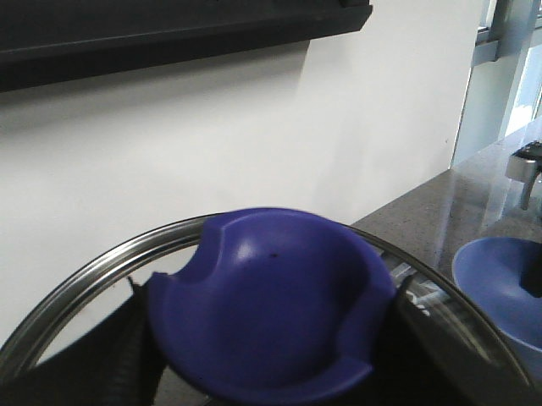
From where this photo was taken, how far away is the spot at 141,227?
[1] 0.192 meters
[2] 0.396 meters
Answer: 2
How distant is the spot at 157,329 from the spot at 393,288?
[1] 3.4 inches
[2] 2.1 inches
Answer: 2
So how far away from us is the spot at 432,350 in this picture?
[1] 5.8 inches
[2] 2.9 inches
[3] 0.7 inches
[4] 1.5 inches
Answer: 2
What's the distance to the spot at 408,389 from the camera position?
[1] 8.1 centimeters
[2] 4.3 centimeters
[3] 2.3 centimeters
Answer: 1
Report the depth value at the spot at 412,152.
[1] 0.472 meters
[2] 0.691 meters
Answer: 2
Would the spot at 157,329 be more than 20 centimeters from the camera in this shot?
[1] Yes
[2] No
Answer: 2
